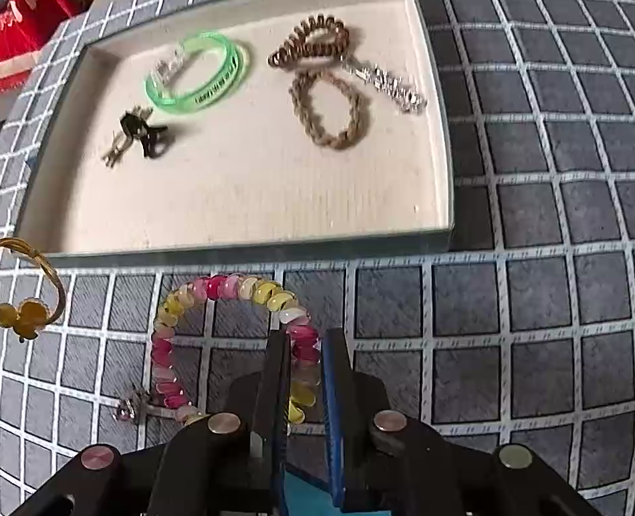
What is the distance between the camera and the shallow cream-lined tray at (246, 211)?
23.6 centimeters.
How far does the camera sit from the spot at pixel (424, 253)?
20.5 centimeters.
Estimate how far from the lens the dark clip at (142, 131) is.
25.5 centimeters.
Would you say the silver clip at (390, 85) sits under 40 centimeters away from the camera? (Y/N)
Y.
Please tell me the depth of the spot at pixel (585, 383) as seen from the camera.
16.7 centimeters.
Is it the spot at pixel (244, 95) or the spot at pixel (474, 481) that's farther from the camera?
The spot at pixel (244, 95).
